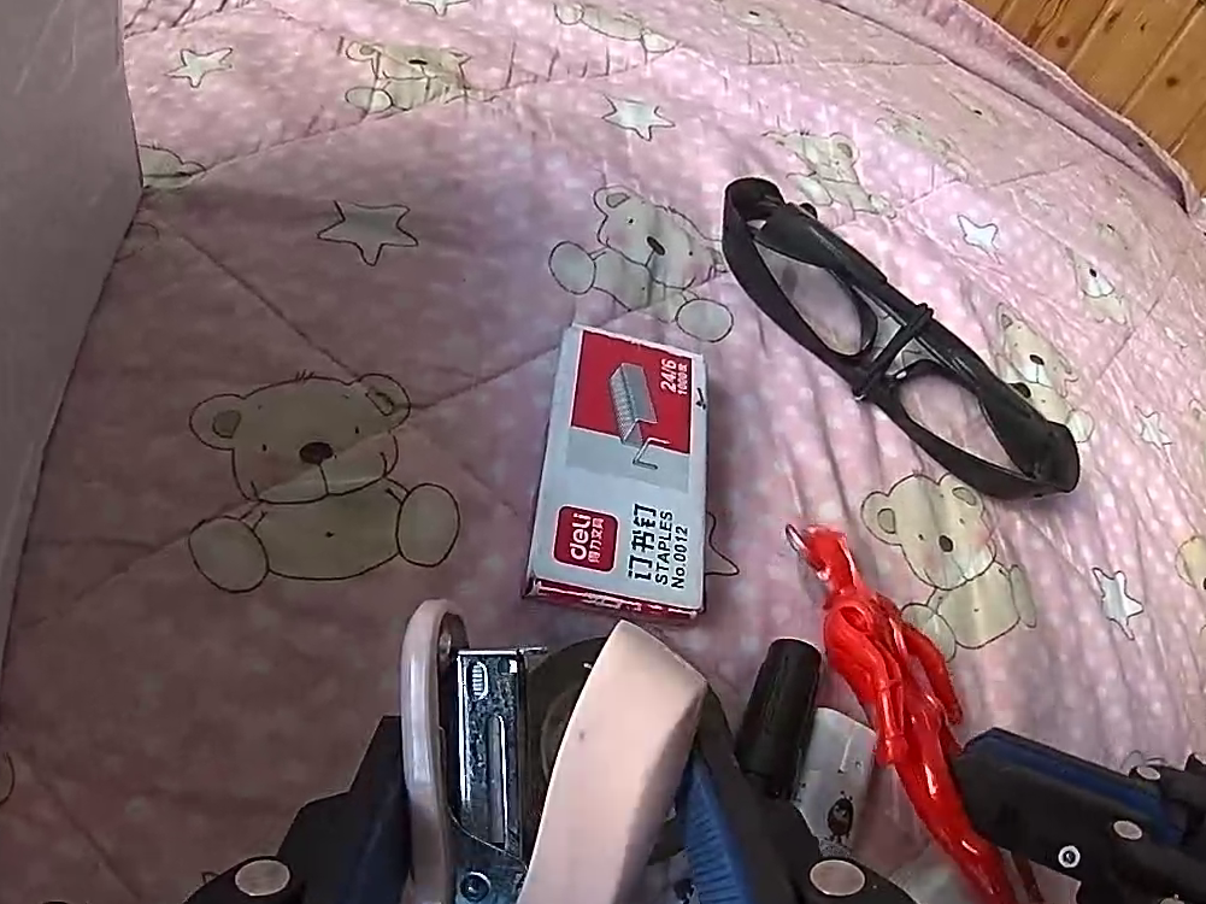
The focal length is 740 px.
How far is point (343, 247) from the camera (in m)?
0.196
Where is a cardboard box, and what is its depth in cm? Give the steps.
Position in the image: (624, 464)
Edge pixels: (544, 462), (705, 485)
Apparent size = sqrt((705 - 544)^2 + (485 - 462)^2) = 163 px
Real size ≈ 3.7 cm
Depth = focal length * real size / apparent size = 740 * 3.7 / 163 = 16.8 cm
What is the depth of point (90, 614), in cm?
13.7
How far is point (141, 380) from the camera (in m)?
0.164
